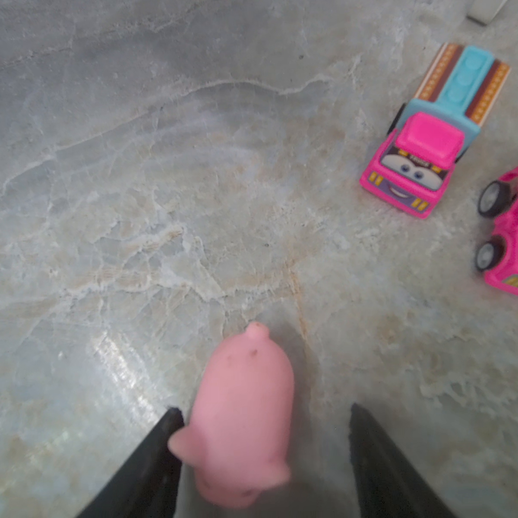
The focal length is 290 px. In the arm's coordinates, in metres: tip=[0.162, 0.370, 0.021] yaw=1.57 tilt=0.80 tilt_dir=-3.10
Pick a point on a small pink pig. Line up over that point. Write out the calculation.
Small pink pig: at (244, 421)
Going straight down, the gripper lands at: (263, 423)
Error right in the image ≈ -0.004 m
Error up in the image ≈ 0.003 m
Image right, in the arm's axes = (cos(yaw), sin(yaw)) = (cos(1.57), sin(1.57)) = (0.001, 1.000)
Image up, in the arm's axes = (-sin(yaw), cos(yaw)) = (-1.000, 0.001)
Move = error right * image right + error up * image up = -0.004 * (0.001, 1.000) + 0.003 * (-1.000, 0.001) = (-0.003, -0.004) m
Target = tip + move = (0.162, 0.370) + (-0.003, -0.004) = (0.159, 0.366) m
Length of the move = sqrt((-0.003)^2 + (-0.004)^2) = 0.005 m
Lined up already (within 0.02 m)? 0.005 < 0.02, so yes
